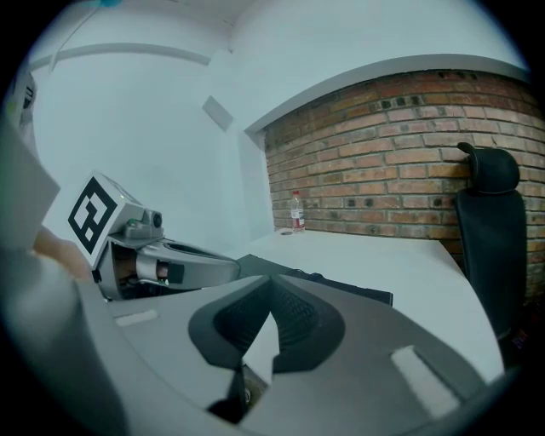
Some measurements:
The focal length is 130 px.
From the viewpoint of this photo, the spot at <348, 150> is 49.6 cm away.
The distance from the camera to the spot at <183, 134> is 60.3 cm.
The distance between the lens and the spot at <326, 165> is 58.1 cm.
